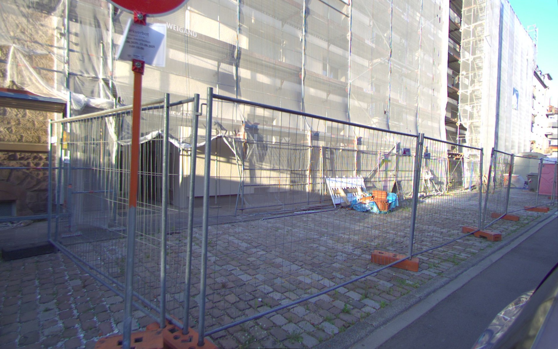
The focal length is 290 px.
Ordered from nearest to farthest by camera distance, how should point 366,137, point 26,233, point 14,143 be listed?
point 26,233
point 14,143
point 366,137

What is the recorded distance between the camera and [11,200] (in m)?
6.30

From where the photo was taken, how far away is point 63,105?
18.4ft

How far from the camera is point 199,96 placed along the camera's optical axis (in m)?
2.25

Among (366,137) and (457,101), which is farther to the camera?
(457,101)

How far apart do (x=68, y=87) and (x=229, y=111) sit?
466 cm

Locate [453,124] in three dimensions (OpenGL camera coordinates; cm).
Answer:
(1316, 329, -2128)

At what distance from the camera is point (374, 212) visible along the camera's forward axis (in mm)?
9056

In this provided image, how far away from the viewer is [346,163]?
13.5 meters

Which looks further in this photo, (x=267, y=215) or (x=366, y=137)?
(x=366, y=137)

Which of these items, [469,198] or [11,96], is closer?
[11,96]

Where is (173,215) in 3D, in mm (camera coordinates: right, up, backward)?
(-2553, -1081, -7267)

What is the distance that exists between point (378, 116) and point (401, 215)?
22.7ft

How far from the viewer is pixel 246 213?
768 centimetres

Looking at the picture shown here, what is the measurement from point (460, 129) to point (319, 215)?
2044 centimetres

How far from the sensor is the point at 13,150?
6.15 metres

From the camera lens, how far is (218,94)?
84.9 inches

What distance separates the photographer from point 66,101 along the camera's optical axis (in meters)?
5.31

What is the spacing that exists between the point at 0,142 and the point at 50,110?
1.12 metres

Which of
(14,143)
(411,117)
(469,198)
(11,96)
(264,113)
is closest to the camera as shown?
(11,96)

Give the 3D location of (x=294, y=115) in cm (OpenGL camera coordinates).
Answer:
(76, 209, -1131)

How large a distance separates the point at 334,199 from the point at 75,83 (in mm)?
7581

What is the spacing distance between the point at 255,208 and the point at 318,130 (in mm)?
3641
